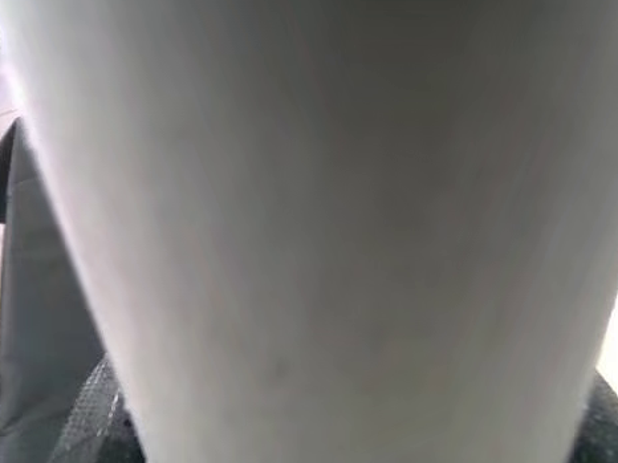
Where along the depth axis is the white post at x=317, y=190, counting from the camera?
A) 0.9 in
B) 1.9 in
B
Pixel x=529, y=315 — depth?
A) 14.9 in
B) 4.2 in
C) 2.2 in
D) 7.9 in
C
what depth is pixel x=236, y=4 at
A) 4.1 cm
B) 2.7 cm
A
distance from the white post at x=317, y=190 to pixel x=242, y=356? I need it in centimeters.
2.0 cm
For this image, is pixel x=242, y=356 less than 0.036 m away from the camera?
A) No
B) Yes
A
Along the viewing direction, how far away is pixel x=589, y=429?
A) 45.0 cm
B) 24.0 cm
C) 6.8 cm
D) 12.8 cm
C
